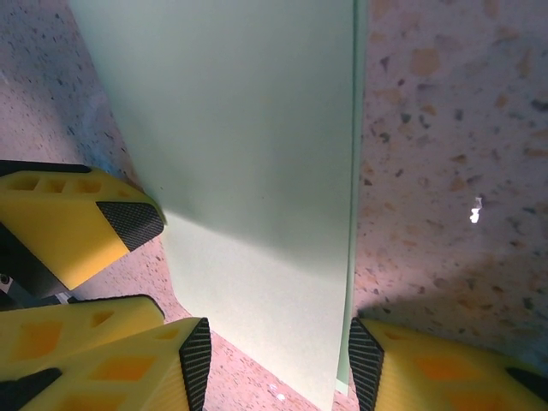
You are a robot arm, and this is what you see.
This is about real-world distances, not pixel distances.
**Question:** Give me the direct distance from the spot at column 342, row 123 to the spot at column 86, row 235.
**Answer:** 4.6 inches

**Question:** Give me the direct distance from the spot at column 355, row 151 to the spot at column 115, row 201.
**Answer:** 4.0 inches

**Question:** Give me the direct distance from the spot at column 498, row 288 to the spot at column 261, row 182.
**Answer:** 2.2 inches

